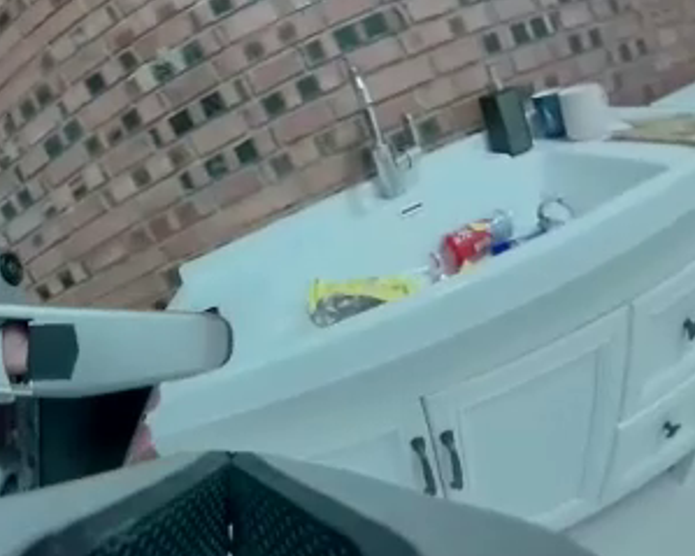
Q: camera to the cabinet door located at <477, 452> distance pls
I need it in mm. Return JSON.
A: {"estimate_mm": 473}
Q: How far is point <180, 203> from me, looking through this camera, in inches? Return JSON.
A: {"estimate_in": 28.5}
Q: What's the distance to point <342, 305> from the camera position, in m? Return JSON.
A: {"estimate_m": 0.621}
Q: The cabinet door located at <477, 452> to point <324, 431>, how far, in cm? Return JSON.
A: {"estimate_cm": 22.4}
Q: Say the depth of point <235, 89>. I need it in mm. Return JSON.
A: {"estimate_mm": 666}
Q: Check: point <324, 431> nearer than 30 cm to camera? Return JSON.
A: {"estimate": false}
